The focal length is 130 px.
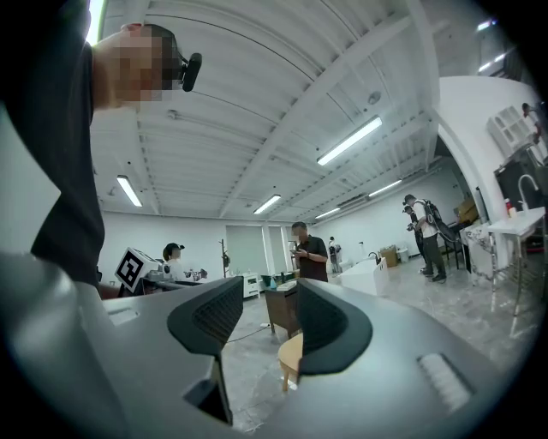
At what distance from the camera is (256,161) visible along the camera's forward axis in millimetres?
2072

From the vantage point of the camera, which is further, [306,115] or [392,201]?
[392,201]

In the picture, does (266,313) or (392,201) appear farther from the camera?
(392,201)

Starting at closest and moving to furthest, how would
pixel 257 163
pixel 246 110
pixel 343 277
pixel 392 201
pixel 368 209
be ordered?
pixel 246 110 < pixel 257 163 < pixel 343 277 < pixel 392 201 < pixel 368 209

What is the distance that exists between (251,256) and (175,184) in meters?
3.371

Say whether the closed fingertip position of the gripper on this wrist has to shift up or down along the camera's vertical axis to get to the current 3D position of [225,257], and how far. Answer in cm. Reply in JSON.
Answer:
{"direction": "down", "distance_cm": 80.6}

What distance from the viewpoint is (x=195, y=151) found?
1.749m

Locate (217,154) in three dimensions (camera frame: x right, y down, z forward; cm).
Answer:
(-89.7, -101.6, 193.3)

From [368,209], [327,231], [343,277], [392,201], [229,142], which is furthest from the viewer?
[327,231]

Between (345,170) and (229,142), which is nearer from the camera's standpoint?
(229,142)

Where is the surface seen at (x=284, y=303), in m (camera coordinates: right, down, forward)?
(0.159, 1.115, 1.484)

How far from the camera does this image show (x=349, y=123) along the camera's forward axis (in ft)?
5.245

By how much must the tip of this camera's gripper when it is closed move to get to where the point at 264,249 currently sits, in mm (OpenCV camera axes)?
(-314, 1260, 4863)

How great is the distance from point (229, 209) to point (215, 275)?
2.159m

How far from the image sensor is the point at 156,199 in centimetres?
264.6

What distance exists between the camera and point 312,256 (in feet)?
4.666

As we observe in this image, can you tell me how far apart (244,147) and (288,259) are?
4397 mm

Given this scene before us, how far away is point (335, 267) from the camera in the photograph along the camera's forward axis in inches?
203.24

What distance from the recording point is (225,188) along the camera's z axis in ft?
9.585

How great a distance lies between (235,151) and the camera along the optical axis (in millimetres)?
1954

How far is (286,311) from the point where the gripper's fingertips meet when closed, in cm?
179.5

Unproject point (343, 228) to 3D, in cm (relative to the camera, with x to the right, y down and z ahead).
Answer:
(324.3, 55.1, 544.1)

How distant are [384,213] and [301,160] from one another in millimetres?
4249

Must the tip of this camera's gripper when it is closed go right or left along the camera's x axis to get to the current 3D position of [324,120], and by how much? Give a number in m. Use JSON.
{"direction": "right", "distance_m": 0.761}

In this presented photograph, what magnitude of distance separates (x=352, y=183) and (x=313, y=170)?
1777 mm

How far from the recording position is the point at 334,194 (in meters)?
4.273

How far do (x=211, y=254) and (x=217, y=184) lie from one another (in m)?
2.332
